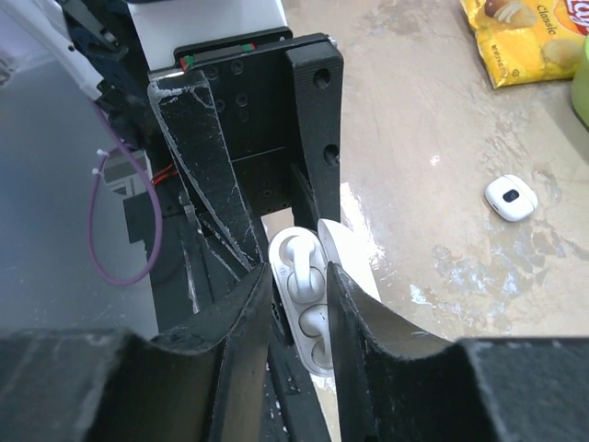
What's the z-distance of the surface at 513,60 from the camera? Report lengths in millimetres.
475 mm
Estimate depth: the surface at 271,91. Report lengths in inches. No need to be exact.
6 in
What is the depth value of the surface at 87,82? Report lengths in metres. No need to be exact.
0.35 m
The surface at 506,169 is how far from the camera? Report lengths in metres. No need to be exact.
0.45 m
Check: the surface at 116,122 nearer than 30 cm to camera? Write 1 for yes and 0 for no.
0
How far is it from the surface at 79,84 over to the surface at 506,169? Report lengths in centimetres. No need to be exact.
49 cm
